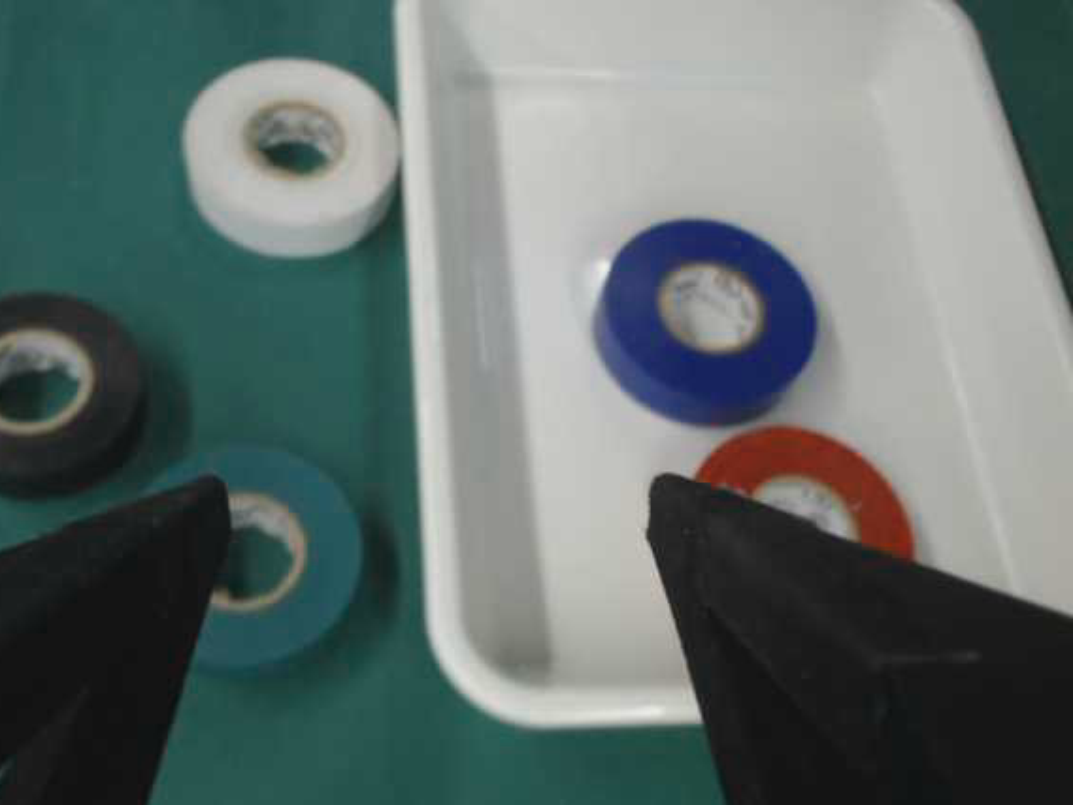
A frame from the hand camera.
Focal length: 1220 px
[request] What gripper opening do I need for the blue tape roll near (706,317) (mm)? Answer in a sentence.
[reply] The blue tape roll near (706,317) is approximately 71 millimetres in width.
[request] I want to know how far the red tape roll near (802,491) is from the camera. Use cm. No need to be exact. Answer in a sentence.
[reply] Along the camera's viewing axis, the red tape roll near (802,491) is 39 centimetres out.
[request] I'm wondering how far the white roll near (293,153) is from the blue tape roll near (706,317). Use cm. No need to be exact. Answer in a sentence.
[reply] The straight-line distance between the blue tape roll near (706,317) and the white roll near (293,153) is 16 centimetres.
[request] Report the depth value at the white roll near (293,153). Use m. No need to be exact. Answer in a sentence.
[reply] The depth of the white roll near (293,153) is 0.45 metres.
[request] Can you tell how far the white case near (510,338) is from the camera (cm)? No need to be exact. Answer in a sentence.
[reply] The white case near (510,338) lies at roughly 43 centimetres from the camera.
